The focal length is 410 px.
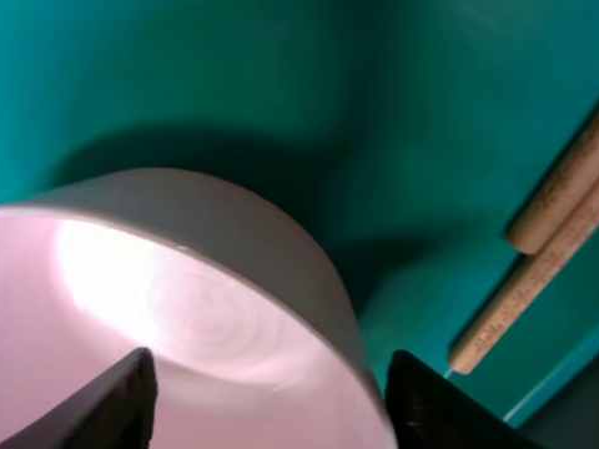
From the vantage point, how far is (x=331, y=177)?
0.345 feet

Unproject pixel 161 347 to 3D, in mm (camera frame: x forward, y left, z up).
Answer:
(133, 47, -41)

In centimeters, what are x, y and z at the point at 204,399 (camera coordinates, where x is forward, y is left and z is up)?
(13.6, 3.3, -6.0)

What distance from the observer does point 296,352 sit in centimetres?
12.6

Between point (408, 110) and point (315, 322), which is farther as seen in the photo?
point (408, 110)

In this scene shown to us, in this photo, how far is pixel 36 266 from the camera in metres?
0.114

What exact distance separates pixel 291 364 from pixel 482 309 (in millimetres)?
59

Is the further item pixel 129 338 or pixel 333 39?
pixel 129 338

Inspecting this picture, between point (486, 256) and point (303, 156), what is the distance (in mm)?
54

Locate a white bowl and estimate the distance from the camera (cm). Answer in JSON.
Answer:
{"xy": [124, 287], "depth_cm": 12.3}

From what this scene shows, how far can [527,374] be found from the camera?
120 millimetres

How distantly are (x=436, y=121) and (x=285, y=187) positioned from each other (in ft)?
0.131

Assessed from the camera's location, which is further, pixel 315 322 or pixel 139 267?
pixel 139 267

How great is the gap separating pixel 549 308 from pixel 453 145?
0.052m

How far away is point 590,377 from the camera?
0.110m

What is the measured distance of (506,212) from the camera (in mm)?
103

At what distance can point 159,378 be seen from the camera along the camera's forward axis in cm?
13.3

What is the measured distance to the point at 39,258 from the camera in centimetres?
11.4
